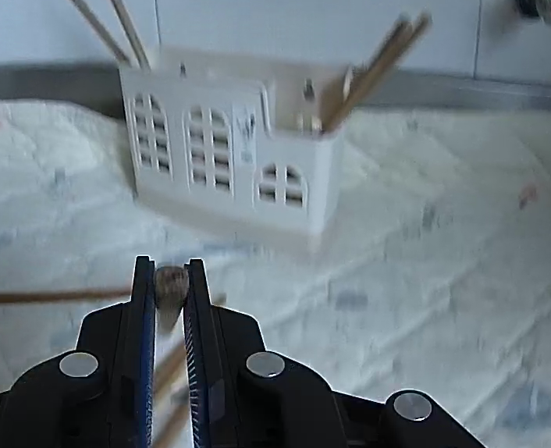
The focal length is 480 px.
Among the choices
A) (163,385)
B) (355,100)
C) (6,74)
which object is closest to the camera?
(163,385)

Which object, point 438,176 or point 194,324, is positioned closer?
point 194,324

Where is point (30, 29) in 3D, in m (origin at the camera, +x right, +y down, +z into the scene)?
(-0.280, -0.226, 0.475)

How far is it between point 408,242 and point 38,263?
322 mm

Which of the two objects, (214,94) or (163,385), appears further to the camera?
(214,94)

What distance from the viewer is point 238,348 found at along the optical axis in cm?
9.1

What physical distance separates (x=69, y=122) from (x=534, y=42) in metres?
0.52

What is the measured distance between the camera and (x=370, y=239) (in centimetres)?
42.2

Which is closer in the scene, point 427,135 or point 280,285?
point 280,285

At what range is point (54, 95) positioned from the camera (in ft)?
1.63

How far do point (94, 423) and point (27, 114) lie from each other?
52.6cm

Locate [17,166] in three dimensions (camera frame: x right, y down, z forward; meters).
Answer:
(-0.300, -0.062, 0.502)

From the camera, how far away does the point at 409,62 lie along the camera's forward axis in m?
0.45

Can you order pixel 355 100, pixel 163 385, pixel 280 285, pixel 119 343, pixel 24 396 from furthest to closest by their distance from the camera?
pixel 280 285
pixel 355 100
pixel 163 385
pixel 119 343
pixel 24 396

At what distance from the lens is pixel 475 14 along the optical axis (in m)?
0.41

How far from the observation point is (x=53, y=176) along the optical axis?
1.613 feet

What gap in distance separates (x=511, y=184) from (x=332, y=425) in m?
0.47

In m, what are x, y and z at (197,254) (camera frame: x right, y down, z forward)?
(-0.065, 0.025, 0.400)

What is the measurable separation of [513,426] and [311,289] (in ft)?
0.61

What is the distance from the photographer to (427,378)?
11.77 inches

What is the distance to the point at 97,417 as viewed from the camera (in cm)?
6.9

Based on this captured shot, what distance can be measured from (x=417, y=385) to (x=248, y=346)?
0.24 metres

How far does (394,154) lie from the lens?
0.47 meters
